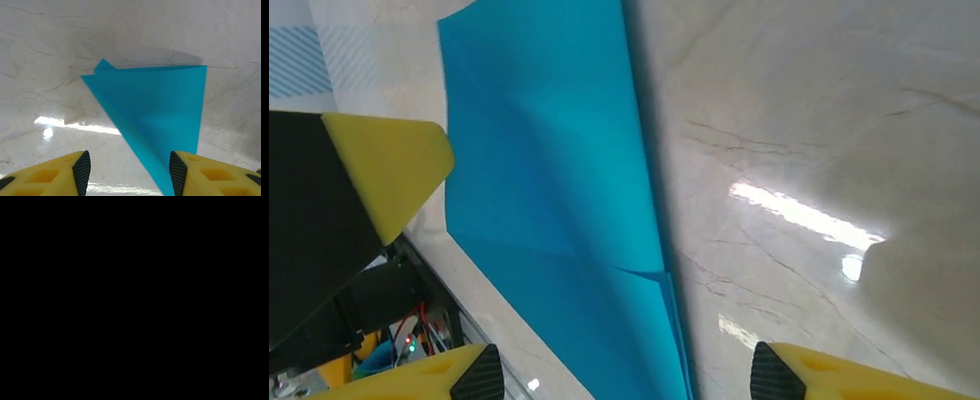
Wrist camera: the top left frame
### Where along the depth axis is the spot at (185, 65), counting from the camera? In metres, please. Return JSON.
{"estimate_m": 0.127}

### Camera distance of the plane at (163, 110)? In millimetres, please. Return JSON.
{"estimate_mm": 127}

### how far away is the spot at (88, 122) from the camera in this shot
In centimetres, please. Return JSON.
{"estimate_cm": 12.6}

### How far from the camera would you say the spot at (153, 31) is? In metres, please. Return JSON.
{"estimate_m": 0.114}

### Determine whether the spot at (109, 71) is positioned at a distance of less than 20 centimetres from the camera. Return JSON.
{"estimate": true}

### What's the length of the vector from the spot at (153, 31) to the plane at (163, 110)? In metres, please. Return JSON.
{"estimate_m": 0.059}

